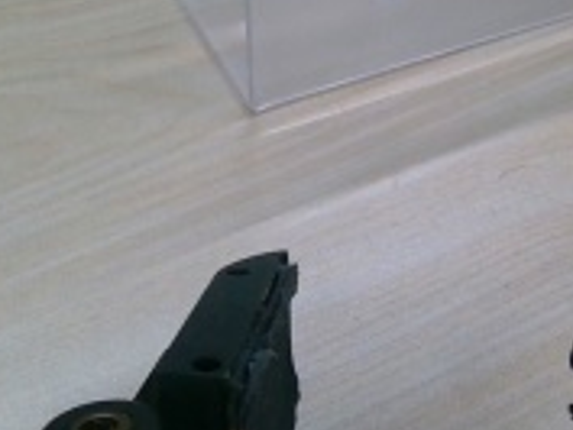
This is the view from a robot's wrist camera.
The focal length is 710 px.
Give me the depth of the point at (x=564, y=176).
Options: 77.5in | 16.4in | 35.6in | 7.5in
Answer:
7.5in
Please tell me the depth of the point at (x=490, y=185) as seen from the camera.
Options: 45.4in | 7.4in | 24.8in | 13.6in
Answer:
7.4in
Camera-to-point at (x=286, y=237) range?
Options: 7.0in | 4.2in
Answer:
7.0in
Farther one, the point at (x=66, y=205) or the point at (x=127, y=392)?
Options: the point at (x=127, y=392) | the point at (x=66, y=205)
Answer:
the point at (x=66, y=205)
How far off is the point at (x=344, y=231) from the point at (x=127, y=392)?
Options: 4.1in | 1.6in | 2.5in | 6.7in
Answer:
2.5in
Find the distance between the point at (x=564, y=176) and the point at (x=66, y=205).
Options: 5.2in | 3.3in | 8.2in | 12.9in
Answer:
5.2in
How far does the camera sit from the point at (x=461, y=257)?
Options: 6.9in | 2.2in | 3.9in | 1.2in
Answer:
6.9in
What's the straight distance from the point at (x=490, y=185) over to the point at (x=461, y=257)?
Options: 1.0in | 1.7in
Answer:
1.0in
